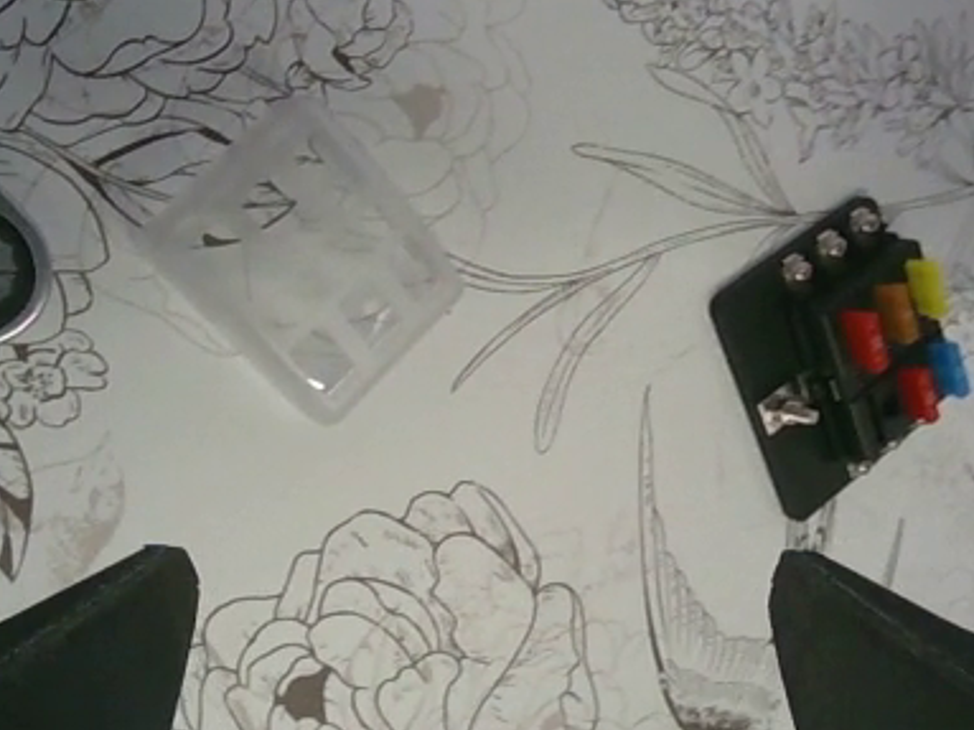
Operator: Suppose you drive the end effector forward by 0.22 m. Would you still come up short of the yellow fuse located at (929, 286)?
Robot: No
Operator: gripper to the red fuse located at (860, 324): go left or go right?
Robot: Right, I think.
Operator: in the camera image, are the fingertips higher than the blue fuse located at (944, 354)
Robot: No.
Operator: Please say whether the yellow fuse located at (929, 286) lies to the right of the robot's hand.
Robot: Yes
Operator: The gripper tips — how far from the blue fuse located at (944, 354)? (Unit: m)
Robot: 0.228 m.
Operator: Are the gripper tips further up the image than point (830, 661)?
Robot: Yes.
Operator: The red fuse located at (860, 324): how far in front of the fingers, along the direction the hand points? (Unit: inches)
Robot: 5.3 in forward.
